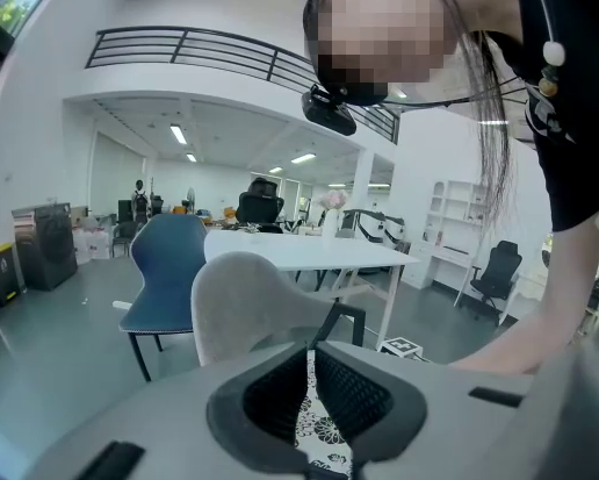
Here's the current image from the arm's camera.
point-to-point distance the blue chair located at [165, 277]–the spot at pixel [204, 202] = 18.3 feet
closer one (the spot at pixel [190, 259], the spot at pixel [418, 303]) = the spot at pixel [190, 259]
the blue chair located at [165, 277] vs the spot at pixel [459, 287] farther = the spot at pixel [459, 287]
